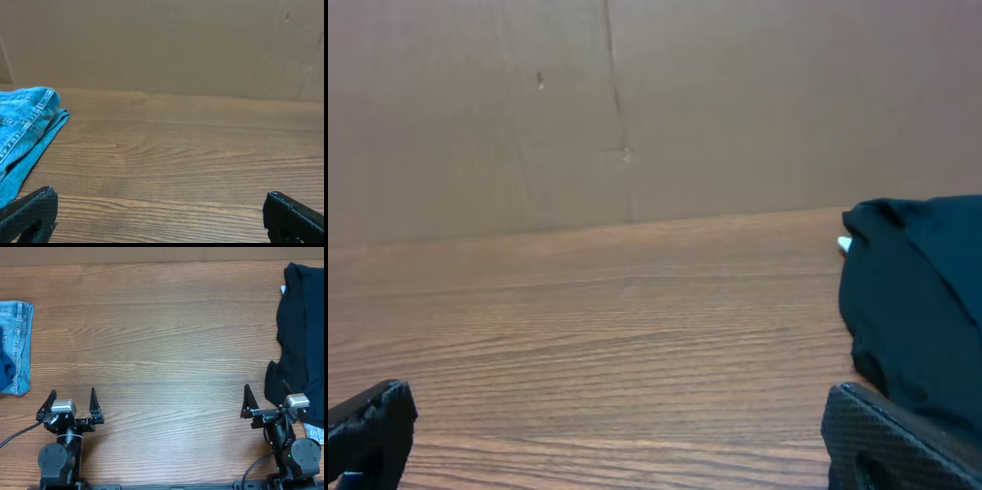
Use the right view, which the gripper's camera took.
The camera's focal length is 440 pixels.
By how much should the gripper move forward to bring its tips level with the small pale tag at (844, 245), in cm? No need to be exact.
About 36 cm along the axis.
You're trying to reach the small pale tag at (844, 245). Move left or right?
Right, I think.
